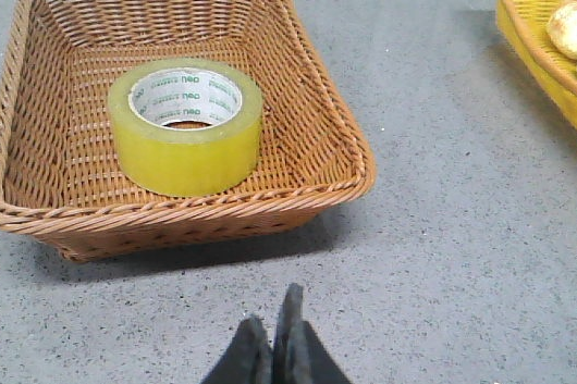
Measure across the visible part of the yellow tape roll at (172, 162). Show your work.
True size ≈ 10.2 cm
Edge pixels: (111, 127), (259, 127)
Size in pixels = 259 - 111 = 148 px
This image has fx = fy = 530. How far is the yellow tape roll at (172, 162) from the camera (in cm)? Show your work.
Distance = focal length · true size / size in pixels = 530 · 10.2 / 148 = 36.5 cm
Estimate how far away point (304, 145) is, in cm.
41.7
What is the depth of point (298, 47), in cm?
45.3
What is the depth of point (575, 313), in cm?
36.0
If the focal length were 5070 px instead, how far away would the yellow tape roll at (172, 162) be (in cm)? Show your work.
Distance = focal length · true size / size in pixels = 5070 · 10.2 / 148 = 349.4 cm
